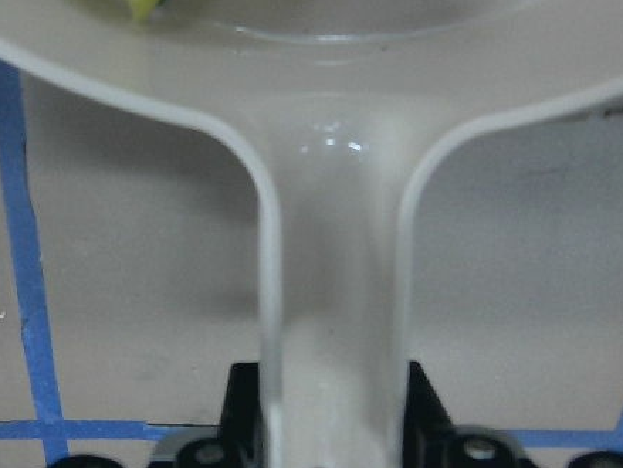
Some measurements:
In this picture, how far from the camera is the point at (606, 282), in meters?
Around 0.244 meters.
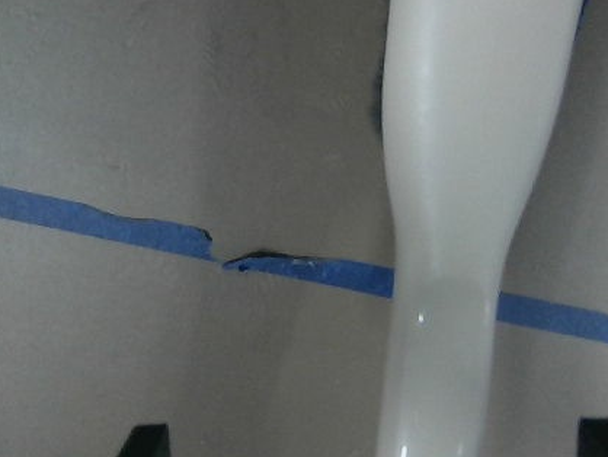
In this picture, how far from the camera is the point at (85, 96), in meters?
Around 0.194 meters.
